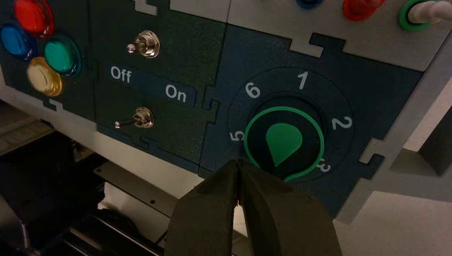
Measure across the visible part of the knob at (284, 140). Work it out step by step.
Actual span ≈ 4.0 cm
Opposite edges: (249, 123), (320, 159)
Span in the image = √((320 - 249)² + (159 - 123)²) = 80 px
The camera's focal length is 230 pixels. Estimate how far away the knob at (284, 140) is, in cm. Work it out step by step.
Distance = focal length · actual span / span in the image = 230 · 4.0 / 80 = 11.5 cm
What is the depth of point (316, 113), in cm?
12.3
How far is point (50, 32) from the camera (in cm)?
16.9
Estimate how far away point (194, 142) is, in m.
0.163
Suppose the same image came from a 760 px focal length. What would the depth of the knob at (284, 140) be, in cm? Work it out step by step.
Distance = focal length · actual span / span in the image = 760 · 4.0 / 80 = 38.0 cm
